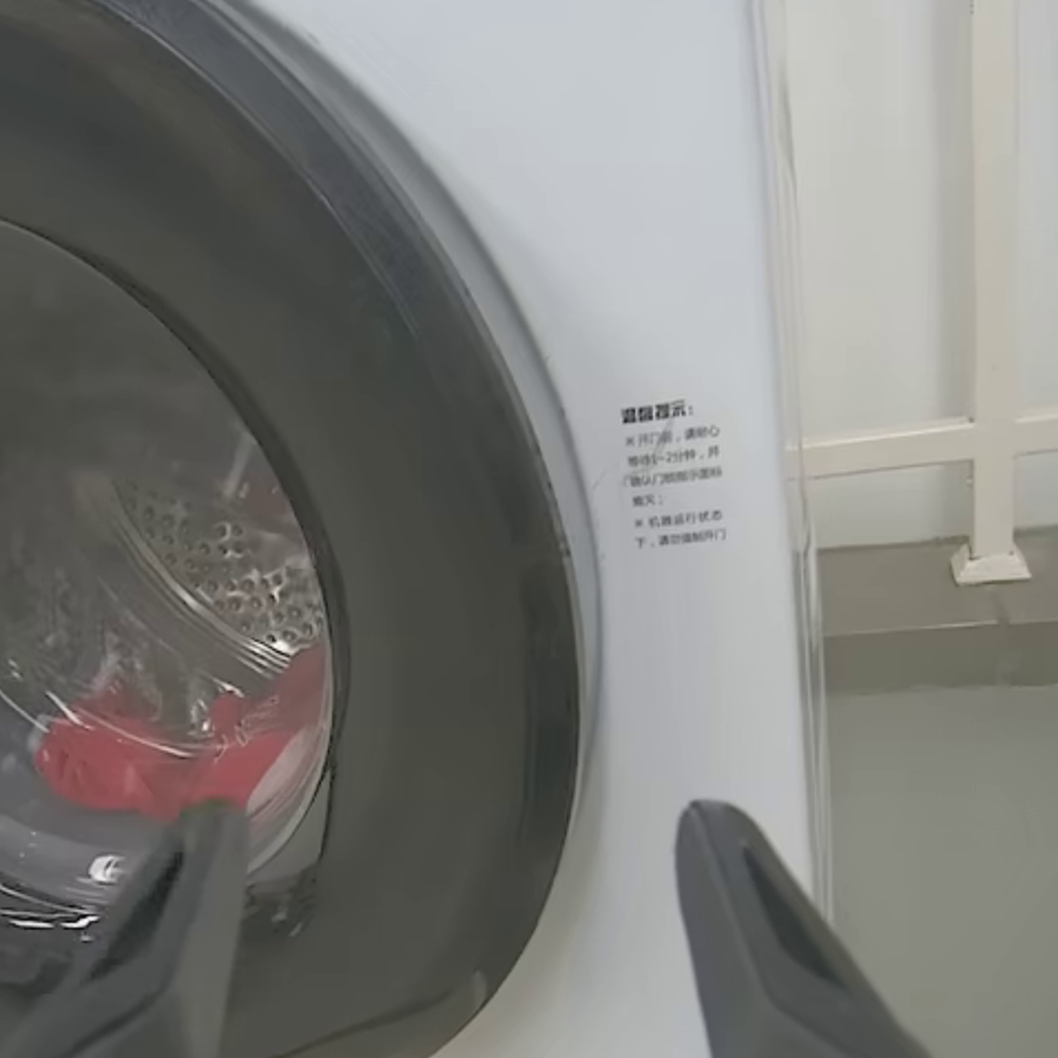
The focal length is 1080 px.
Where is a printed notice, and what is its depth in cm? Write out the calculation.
Location: (678, 494)
Endpoints: (668, 404), (681, 545)
Apparent size = √((681 − 668)² + (545 − 404)²) = 142 px
Physical size ≈ 4.1 cm
Depth = focal length × physical size / apparent size = 1080 × 4.1 / 142 = 31.2 cm
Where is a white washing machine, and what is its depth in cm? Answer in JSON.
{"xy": [167, 399], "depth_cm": 39.8}
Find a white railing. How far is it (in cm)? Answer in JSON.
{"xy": [1003, 432], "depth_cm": 88.6}
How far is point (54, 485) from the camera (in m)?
0.447
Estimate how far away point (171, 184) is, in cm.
28.8
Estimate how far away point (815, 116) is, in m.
0.847
